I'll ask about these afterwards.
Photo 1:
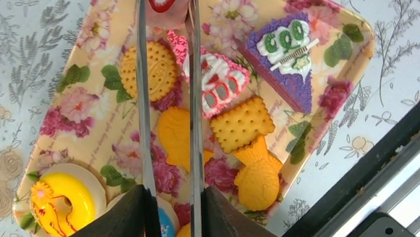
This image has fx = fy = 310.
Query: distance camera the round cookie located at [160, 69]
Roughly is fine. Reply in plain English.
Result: The camera's distance to the round cookie located at [160, 69] comes out to 254 mm.
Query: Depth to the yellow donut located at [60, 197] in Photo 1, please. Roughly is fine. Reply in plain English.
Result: Judging by eye, the yellow donut located at [60, 197] in Photo 1 is 273 mm from the camera.
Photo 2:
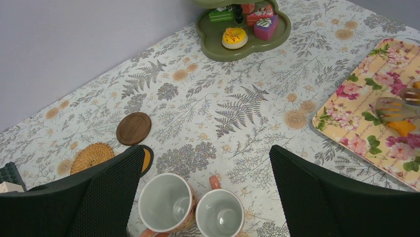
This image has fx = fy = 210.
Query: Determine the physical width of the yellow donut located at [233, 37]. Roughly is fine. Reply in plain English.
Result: Side to side, the width of the yellow donut located at [233, 37] is about 68 mm.
